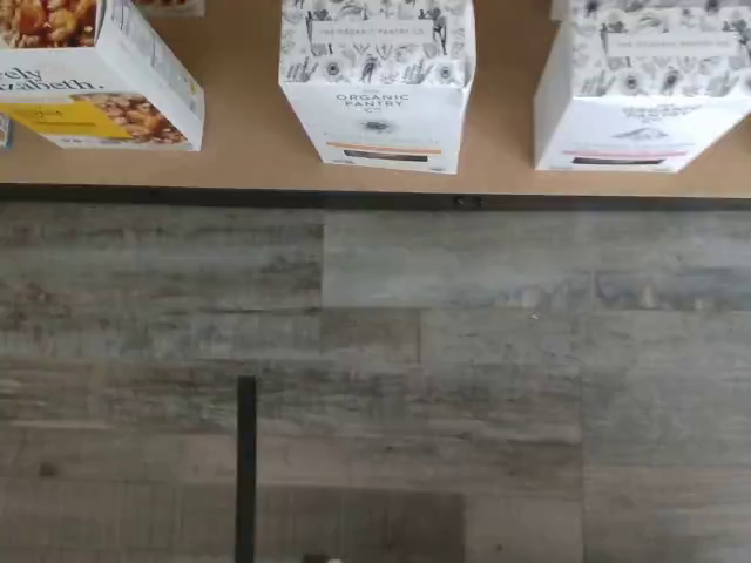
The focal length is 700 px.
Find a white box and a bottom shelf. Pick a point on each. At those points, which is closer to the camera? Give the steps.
White box: pixel (376, 88), depth ≈ 45.5 cm
Bottom shelf: pixel (248, 134), depth ≈ 64.1 cm
Compare the depths: 45.5 < 64.1
Answer: white box
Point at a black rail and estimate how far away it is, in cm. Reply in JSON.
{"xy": [469, 199], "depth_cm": 64.8}
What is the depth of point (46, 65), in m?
0.467
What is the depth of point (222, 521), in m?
0.677
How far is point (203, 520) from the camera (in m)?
0.678
